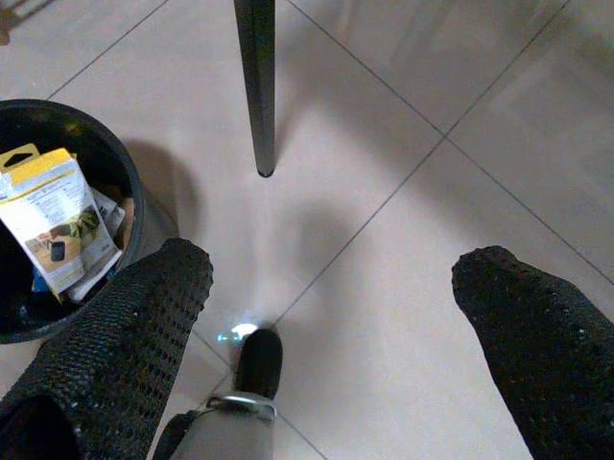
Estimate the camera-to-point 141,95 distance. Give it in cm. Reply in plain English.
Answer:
Relative to the camera, point 141,95 sits at a depth of 70.4 cm.
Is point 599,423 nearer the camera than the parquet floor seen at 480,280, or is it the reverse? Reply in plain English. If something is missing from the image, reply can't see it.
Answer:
can't see it
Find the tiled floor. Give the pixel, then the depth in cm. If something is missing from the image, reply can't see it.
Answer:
385,124, 71.0 cm
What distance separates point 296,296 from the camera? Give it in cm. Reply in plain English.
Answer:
Looking through the camera, point 296,296 is about 64.2 cm away.
